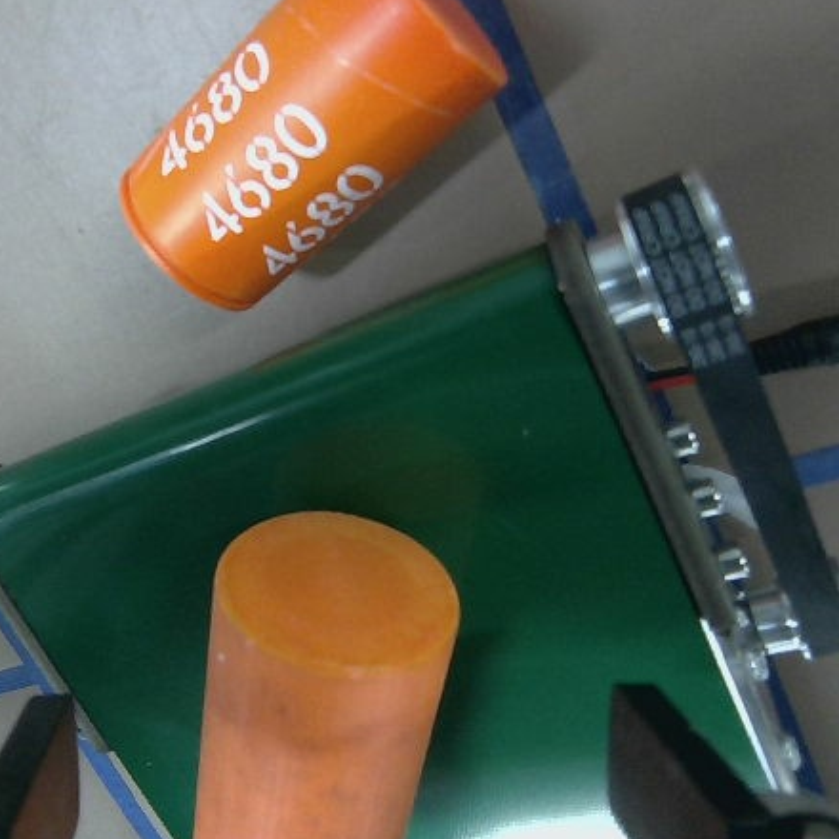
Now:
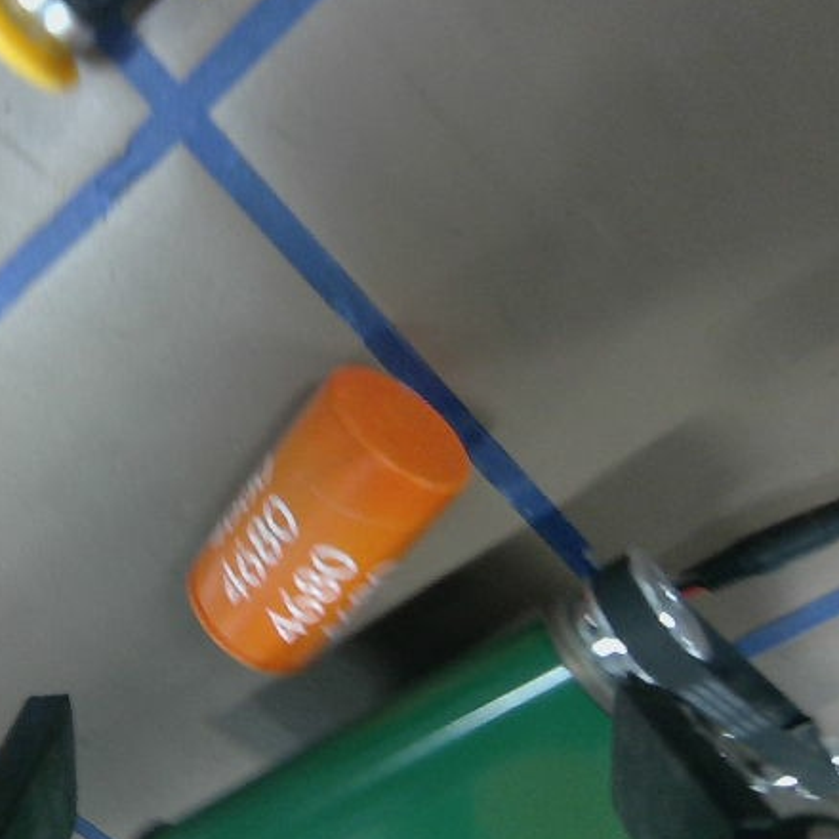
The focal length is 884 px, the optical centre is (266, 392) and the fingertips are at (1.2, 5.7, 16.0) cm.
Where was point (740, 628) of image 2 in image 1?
[793, 438]
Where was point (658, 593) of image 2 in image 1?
[718, 218]
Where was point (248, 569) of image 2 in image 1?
[196, 133]
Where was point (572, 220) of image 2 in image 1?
out of view
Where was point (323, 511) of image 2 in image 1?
[309, 52]
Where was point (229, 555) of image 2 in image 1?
[180, 124]
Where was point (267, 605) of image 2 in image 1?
[206, 185]
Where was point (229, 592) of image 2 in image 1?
[166, 166]
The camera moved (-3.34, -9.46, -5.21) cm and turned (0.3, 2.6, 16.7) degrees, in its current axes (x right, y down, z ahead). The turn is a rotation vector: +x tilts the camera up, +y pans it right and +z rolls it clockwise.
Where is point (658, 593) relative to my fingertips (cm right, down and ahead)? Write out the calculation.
Match in image 1: (718, 218)
Lens distortion: small
Corrected for the turn = (718, 218) rotated by (-0.3, -2.6, -16.7) degrees = (602, 112)
Disparity in y = 112 - 593 = -481 px
Pixels from centre = 112 - 392 = -280 px
Depth = (focal length × move down - pixels from centre × move ahead) / disparity = (884 × (-9.46) - (-280) × (-5.21)) / (-481) = (-8362.64 - 1458.8) / (-481) = -9821.44 / (-481) = 20.4 cm
Right of the camera = (x - centre x) × depth / focal length = (658 - 266) × 20.4 / 884 = 9.0 cm
Down from the camera = (y - centre y) × depth / focal length = (593 - 392) × 20.4 / 884 = 4.6 cm
Offset = (right, down, depth) - fingertips = (9.0, 4.6, 20.4) - (1.2, 5.7, 16.0) = (7.8, -1.1, 4.4) cm
Between the fingers? no
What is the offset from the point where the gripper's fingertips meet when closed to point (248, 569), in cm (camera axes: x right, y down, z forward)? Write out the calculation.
Match in image 1: (196, 133)
Lens distortion: small
Corrected for the turn = (196, 133) rotated by (-0.3, -2.6, -16.7) degrees = (85, 173)
Disparity in y = 173 - 569 = -396 px
Pixels from centre = 173 - 392 = -219 px
Depth = (focal length × move down - pixels from centre × move ahead) / disparity = (884 × (-9.46) - (-219) × (-5.21)) / (-396) = (-8362.64 - 1140.99) / (-396) = -9503.63 / (-396) = 24.0 cm
Right of the camera = (x - centre x) × depth / focal length = (248 - 266) × 24.0 / 884 = -0.5 cm
Down from the camera = (y - centre y) × depth / focal length = (569 - 392) × 24.0 / 884 = 4.8 cm
Offset = (right, down, depth) - fingertips = (-0.5, 4.8, 24.0) - (1.2, 5.7, 16.0) = (-1.7, -0.9, 8.0) cm
Between the fingers? no
